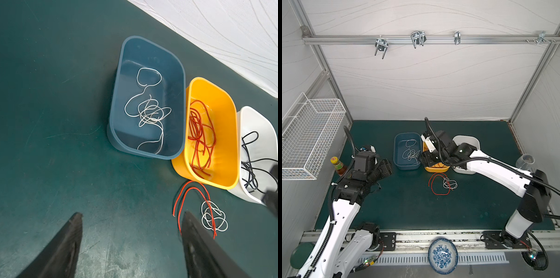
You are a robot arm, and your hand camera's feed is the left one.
How far into the scene is the point at (x=234, y=254), counting from the camera?
Options: 39.6 centimetres | 25.3 centimetres
39.6 centimetres
What's the as-the-crow-flies distance from the yellow bin at (x=224, y=144) to the white bin at (x=258, y=122)?
Options: 9.1 centimetres | 2.9 centimetres | 16.2 centimetres | 5.1 centimetres
16.2 centimetres
whats closer to the camera the blue bin at (x=172, y=125) or the white bin at (x=258, y=122)
Options: the blue bin | the white bin
the blue bin
The mat at (x=32, y=95) is how far from the blue bin at (x=172, y=125)?
Options: 18.0 centimetres | 29.3 centimetres | 47.8 centimetres | 77.8 centimetres
29.3 centimetres
